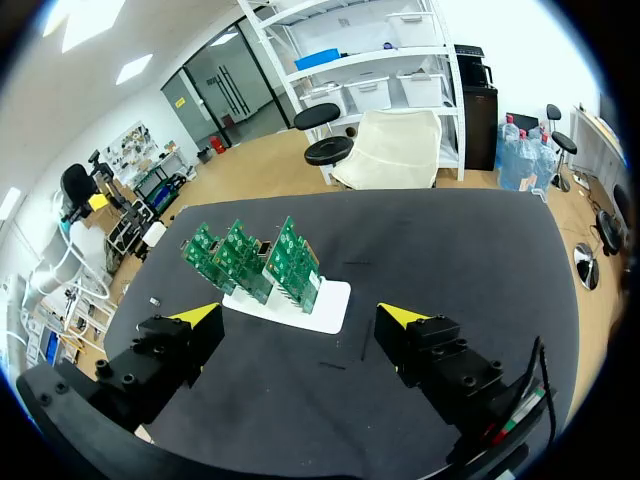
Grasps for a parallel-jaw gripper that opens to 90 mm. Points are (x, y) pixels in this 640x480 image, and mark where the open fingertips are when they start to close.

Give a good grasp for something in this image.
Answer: [[271, 290], [300, 230]]

